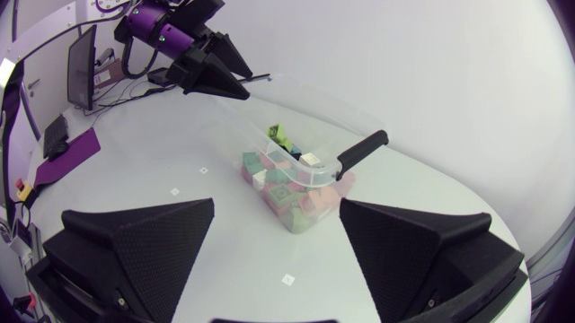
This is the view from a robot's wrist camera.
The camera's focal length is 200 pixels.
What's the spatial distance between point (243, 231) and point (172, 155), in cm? 28.7 cm or so.
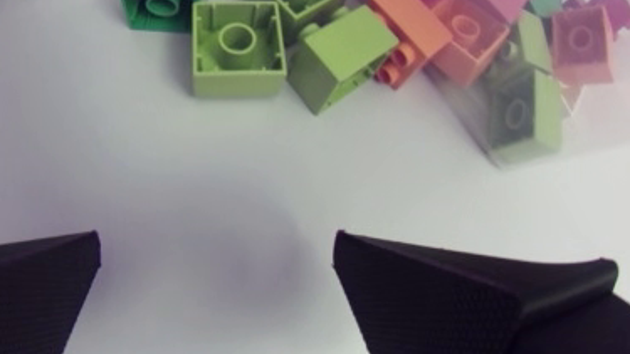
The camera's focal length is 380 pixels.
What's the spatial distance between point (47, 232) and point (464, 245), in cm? 16.5 cm or so.
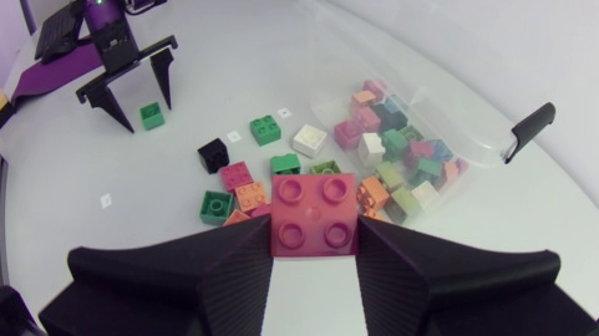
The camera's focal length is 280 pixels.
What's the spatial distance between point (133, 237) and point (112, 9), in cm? 28.1 cm or so.
